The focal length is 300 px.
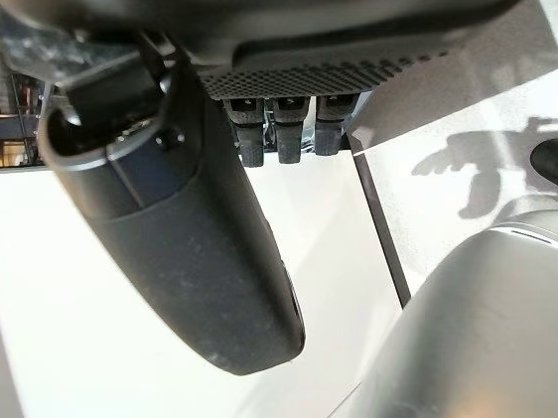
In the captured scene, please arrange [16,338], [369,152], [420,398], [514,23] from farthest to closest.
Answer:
[369,152]
[514,23]
[16,338]
[420,398]

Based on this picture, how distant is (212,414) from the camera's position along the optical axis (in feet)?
1.164

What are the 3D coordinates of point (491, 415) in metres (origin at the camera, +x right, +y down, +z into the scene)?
(0.085, 0.083, 0.120)

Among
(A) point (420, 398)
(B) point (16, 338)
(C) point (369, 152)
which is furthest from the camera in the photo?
(C) point (369, 152)

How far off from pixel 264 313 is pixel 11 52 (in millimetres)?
73

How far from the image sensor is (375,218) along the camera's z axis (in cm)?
81.0

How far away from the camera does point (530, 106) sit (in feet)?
1.883

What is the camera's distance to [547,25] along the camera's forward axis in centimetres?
54.1

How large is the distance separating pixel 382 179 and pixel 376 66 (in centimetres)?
75.7

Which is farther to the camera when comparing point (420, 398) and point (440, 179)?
point (440, 179)

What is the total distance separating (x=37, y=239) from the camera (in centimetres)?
29.3

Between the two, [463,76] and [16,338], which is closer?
[16,338]

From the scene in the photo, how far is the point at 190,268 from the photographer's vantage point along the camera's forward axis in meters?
0.062

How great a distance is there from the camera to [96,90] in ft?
0.161

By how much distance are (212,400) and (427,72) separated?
0.743 meters

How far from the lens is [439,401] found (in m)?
0.127

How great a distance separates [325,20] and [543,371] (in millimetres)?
166

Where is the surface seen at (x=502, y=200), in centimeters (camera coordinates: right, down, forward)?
(44.9, -1.7, 62.5)

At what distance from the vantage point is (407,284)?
2.560 feet

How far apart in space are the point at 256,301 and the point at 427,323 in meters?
0.073

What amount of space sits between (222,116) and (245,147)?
9.7 centimetres

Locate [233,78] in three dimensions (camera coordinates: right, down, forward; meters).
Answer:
(-0.011, -0.032, 0.073)

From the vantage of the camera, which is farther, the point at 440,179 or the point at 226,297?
the point at 440,179
